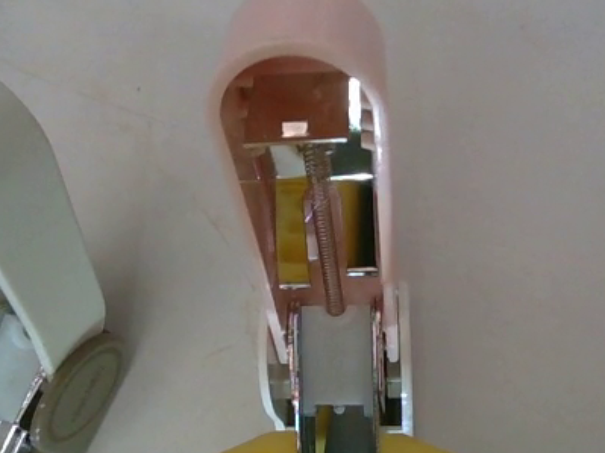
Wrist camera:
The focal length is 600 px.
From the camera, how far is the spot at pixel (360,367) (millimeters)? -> 99 millimeters
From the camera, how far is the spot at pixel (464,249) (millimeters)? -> 127 millimeters
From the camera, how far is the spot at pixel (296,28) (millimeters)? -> 67 millimeters
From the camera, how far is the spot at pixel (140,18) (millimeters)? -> 151 millimeters
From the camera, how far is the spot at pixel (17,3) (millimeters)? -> 158 millimeters
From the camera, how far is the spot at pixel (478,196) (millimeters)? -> 129 millimeters
